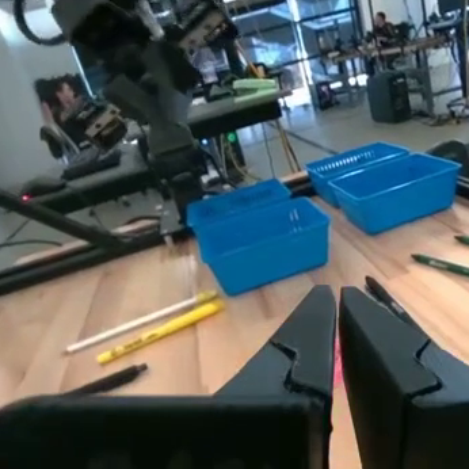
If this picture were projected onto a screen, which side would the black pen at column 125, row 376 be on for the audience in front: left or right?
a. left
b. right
a
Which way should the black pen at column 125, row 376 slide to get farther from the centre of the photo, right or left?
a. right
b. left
b
